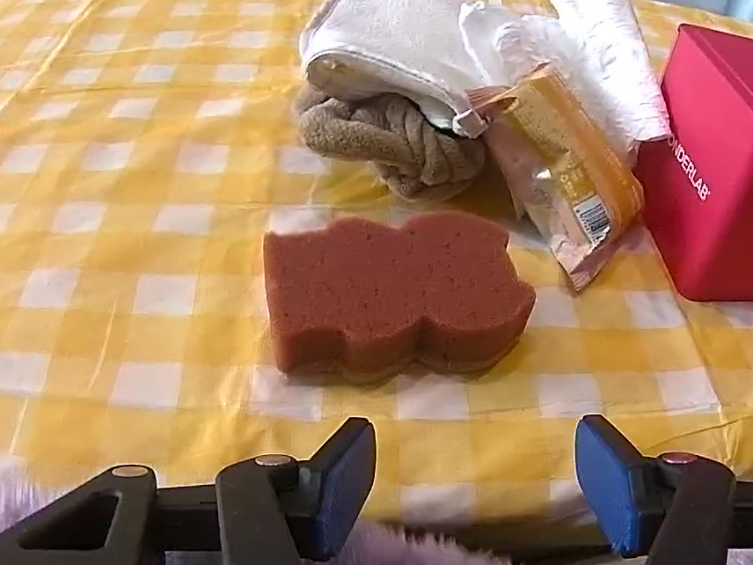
A person stands opposite the camera, facing it. Is 'reach right from the yellow snack packet at column 567, row 161' the right advice for getting the brown sponge? yes
Which side of the brown sponge would I tap, right or left as seen in the image, to move it farther from the yellow snack packet at column 567, row 161? right
Rotate this image 180 degrees: would the brown sponge then appear higher than the yellow snack packet at column 567, row 161? yes
